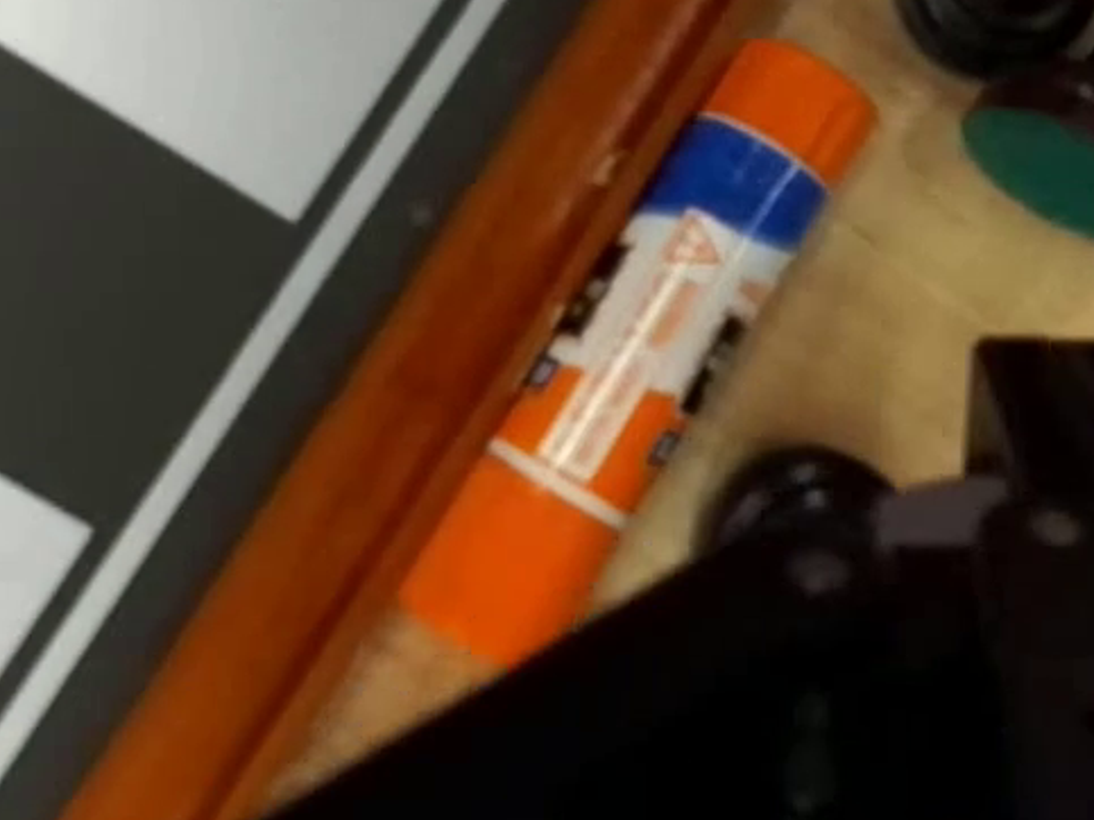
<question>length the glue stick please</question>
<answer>8.1 centimeters</answer>
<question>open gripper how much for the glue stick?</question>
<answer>2.0 centimeters</answer>
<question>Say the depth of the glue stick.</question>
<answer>19.7 centimeters</answer>
